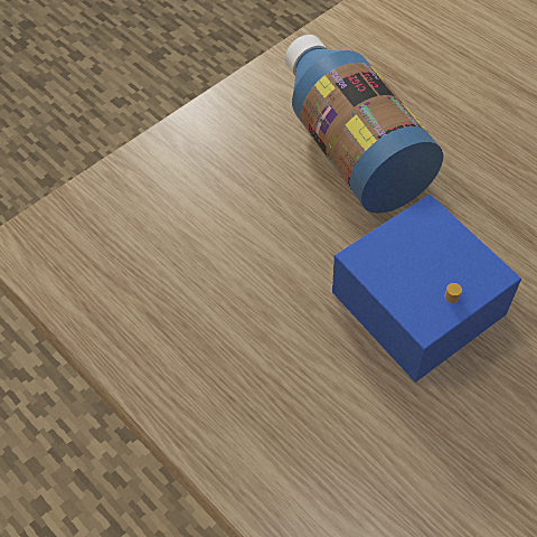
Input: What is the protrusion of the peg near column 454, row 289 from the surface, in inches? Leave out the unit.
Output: 0.3
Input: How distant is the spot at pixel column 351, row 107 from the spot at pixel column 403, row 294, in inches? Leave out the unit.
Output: 5.2
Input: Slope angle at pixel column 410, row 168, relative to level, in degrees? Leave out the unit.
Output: 90
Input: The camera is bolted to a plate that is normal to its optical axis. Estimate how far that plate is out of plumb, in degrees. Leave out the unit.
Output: 56
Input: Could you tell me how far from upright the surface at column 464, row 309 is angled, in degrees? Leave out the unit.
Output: 89
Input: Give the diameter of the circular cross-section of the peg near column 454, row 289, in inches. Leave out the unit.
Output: 0.3
